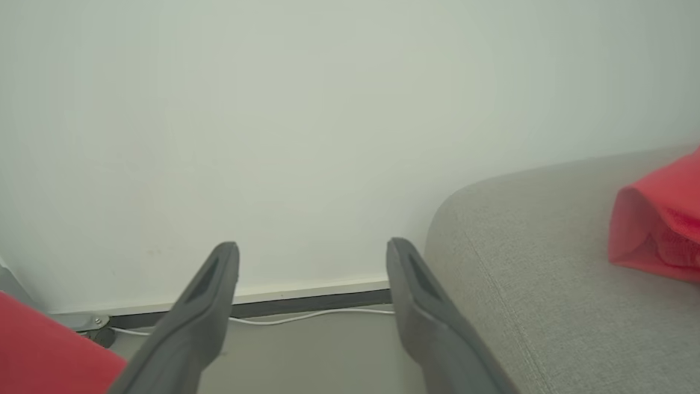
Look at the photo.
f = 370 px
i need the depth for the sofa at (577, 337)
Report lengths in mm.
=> Approx. 277 millimeters
